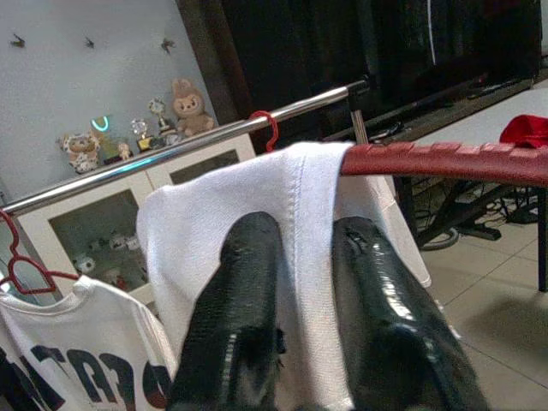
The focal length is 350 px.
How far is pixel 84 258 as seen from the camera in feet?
3.349

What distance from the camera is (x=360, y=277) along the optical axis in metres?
0.069

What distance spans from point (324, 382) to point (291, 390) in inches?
0.60

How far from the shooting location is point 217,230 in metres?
0.120

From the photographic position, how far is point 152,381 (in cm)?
49.6

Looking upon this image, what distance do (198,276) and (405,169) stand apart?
0.265ft

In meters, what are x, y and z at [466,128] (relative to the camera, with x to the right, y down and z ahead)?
(0.501, -0.211, 0.905)

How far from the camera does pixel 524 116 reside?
69.2 centimetres

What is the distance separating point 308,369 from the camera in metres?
0.092

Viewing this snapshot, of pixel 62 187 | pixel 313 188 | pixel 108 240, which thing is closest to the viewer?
pixel 313 188

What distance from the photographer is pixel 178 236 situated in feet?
0.441

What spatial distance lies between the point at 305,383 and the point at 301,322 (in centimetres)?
1.8

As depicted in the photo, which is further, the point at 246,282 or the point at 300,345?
the point at 300,345

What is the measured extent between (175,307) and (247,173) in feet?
0.210

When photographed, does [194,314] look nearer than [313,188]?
Yes

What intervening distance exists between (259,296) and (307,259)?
2.7 centimetres

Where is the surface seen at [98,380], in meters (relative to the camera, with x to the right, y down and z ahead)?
(-0.275, 0.267, 0.538)

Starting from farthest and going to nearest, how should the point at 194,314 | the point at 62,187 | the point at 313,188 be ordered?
the point at 62,187 > the point at 313,188 > the point at 194,314

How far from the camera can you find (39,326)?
52.0 centimetres

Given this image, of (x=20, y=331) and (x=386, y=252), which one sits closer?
(x=386, y=252)

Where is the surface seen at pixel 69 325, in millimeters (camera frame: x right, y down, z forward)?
(-297, 170, 501)

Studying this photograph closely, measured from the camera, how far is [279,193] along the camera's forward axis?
0.322 ft

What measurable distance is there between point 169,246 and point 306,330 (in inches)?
2.76
